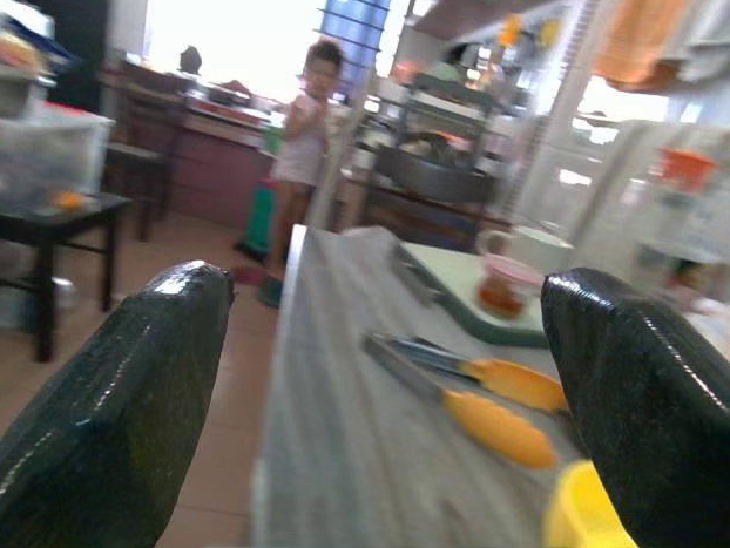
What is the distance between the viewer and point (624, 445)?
0.237ft

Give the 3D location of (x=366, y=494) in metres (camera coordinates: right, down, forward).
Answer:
(0.001, 0.118, 0.257)

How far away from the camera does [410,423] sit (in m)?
0.326

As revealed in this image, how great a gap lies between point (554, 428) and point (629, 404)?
13.13 inches

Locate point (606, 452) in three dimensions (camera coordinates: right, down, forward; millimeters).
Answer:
(39, 29, 78)

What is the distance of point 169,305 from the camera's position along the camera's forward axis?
0.074 m

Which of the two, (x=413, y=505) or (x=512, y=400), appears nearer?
(x=413, y=505)

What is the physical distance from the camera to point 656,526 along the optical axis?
0.221 feet

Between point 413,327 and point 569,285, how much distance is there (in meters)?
0.386

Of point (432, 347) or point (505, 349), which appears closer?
point (432, 347)

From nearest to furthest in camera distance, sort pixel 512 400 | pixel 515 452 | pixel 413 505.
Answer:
pixel 413 505 < pixel 515 452 < pixel 512 400

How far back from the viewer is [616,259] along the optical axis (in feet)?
2.112

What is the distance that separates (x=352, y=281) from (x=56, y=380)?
490mm

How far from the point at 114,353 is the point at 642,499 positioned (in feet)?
0.254

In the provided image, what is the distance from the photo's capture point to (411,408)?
0.342 meters

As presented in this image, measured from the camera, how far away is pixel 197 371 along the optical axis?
0.081 m

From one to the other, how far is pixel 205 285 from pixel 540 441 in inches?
11.07

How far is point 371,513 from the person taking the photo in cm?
24.6

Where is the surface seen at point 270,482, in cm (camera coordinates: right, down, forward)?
(-4.8, 10.7, 24.5)

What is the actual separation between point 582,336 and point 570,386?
11mm

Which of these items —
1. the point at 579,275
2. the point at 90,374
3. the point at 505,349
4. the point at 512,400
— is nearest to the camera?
the point at 90,374

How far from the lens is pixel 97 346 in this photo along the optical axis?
0.066 metres

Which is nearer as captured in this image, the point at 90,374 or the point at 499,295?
the point at 90,374
